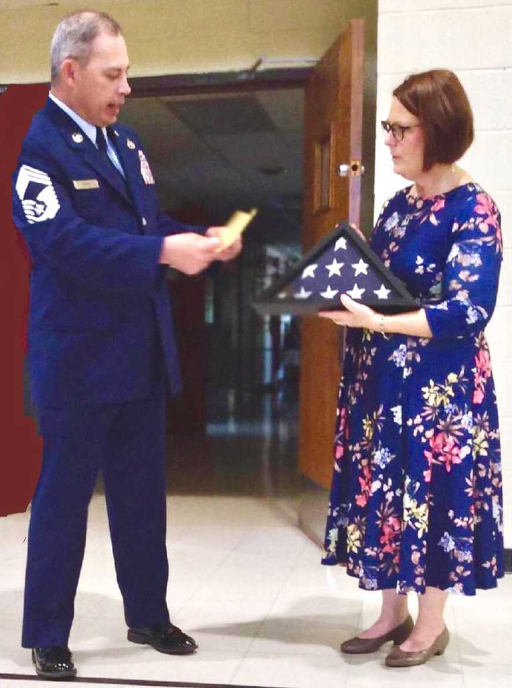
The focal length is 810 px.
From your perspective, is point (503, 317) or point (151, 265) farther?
point (503, 317)

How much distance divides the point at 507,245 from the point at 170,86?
4.98 ft

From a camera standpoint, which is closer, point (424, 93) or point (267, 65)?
point (424, 93)

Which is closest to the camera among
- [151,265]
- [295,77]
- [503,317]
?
[151,265]

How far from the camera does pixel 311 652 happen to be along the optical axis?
1910mm

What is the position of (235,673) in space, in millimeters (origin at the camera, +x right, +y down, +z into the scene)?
(-45, 723, 1771)

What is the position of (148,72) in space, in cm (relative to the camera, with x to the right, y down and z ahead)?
(-44, -111, 330)

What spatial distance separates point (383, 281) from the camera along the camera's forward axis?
1.49 m

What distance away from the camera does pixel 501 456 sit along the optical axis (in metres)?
2.33

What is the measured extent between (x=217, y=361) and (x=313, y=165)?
3.23m

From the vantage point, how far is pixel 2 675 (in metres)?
1.75

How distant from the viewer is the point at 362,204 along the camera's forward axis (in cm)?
302

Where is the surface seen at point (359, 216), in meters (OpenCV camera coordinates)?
(0.34, -0.41, 2.62)

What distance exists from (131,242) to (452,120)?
0.70 meters

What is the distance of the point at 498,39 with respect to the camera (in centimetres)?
258

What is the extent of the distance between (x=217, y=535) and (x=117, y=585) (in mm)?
693

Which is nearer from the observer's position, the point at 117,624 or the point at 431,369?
the point at 431,369

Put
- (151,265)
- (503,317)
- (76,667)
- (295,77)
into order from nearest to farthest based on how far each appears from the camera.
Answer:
1. (151,265)
2. (76,667)
3. (503,317)
4. (295,77)

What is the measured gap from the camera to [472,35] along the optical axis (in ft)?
8.49

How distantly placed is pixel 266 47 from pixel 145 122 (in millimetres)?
1325

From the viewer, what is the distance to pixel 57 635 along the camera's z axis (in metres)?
1.77

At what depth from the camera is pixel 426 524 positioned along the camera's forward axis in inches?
67.0

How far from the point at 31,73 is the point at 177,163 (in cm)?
74
